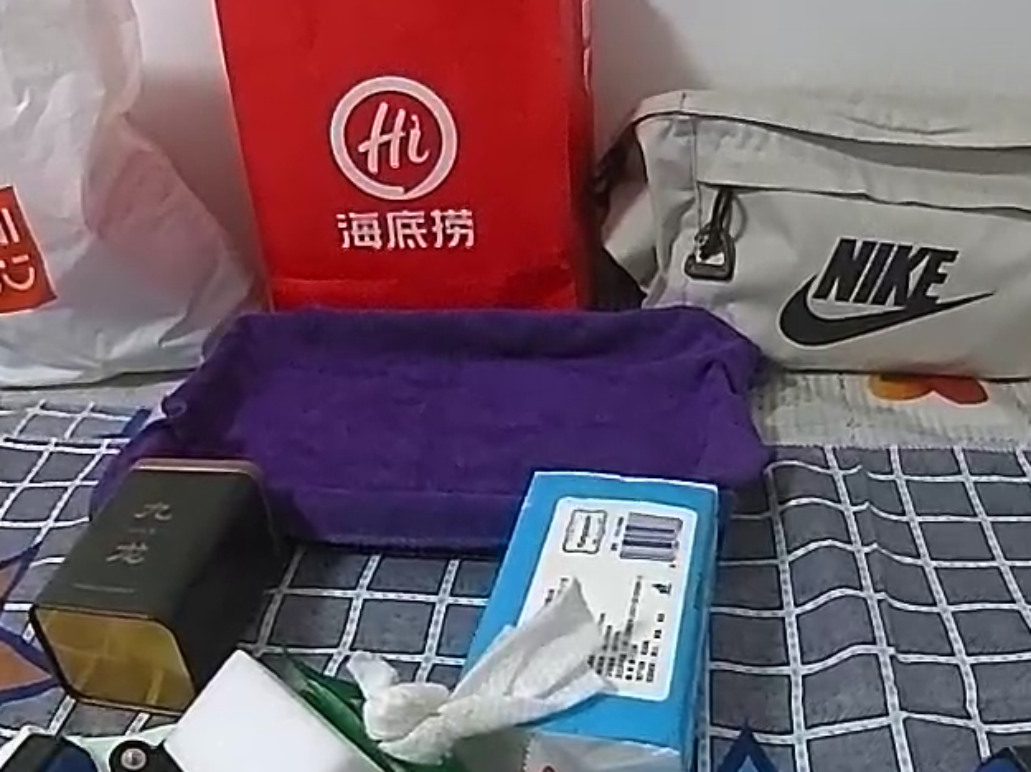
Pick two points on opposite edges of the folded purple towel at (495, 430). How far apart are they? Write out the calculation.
Actual size ≈ 36.0 cm
Edge pixels: (139, 432), (756, 429)
Apparent size = sqrt((756 - 139)^2 + (432 - 429)^2) = 617 px
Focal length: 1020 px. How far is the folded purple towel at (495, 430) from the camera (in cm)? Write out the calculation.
Distance from the camera = focal length * actual size / apparent size = 1020 * 36.0 / 617 = 59.5 cm
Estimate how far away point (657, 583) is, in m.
0.418
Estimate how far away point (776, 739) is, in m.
0.419
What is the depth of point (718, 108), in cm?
62.0
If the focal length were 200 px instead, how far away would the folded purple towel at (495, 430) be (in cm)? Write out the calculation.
Distance from the camera = focal length * actual size / apparent size = 200 * 36.0 / 617 = 11.7 cm
